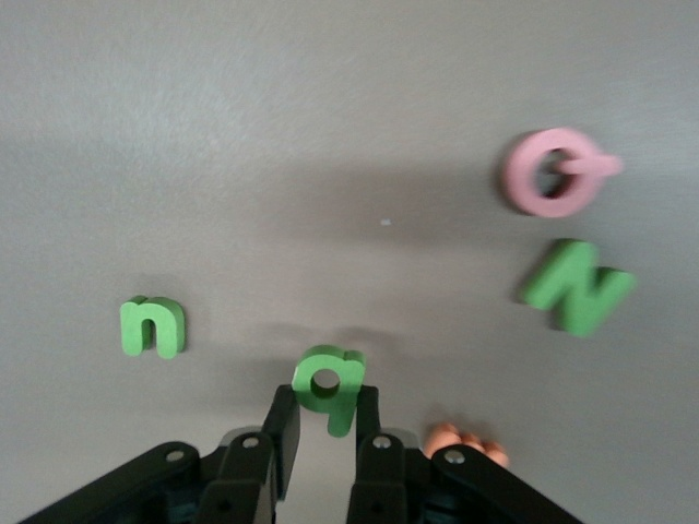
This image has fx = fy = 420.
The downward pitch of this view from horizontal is 77 degrees.
